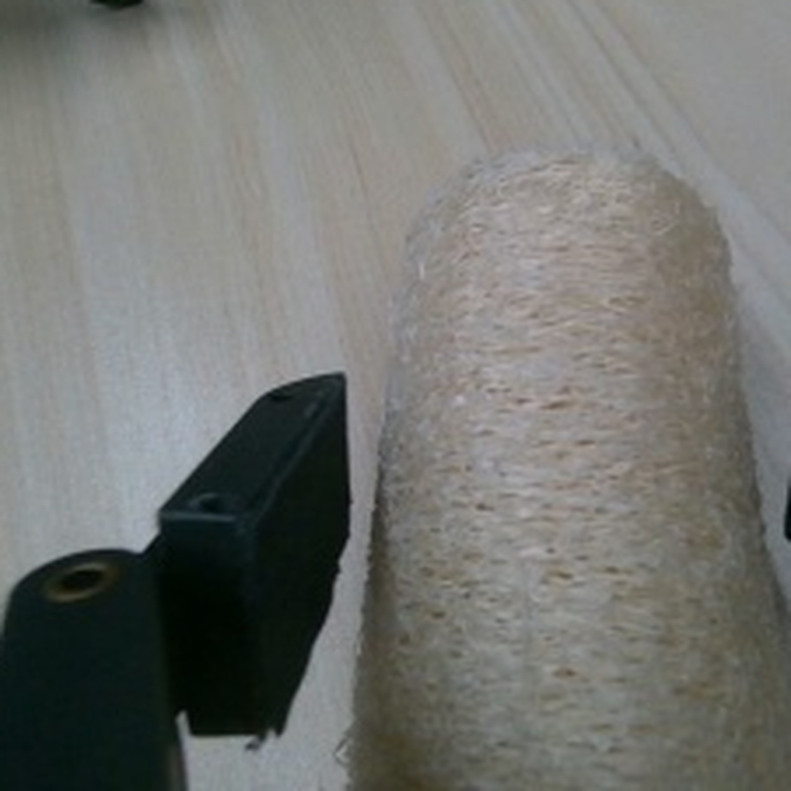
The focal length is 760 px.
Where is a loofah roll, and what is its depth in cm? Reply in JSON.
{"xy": [572, 659], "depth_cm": 6.8}
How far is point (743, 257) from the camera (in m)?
0.14
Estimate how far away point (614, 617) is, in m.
0.07
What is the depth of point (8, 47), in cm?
17.2
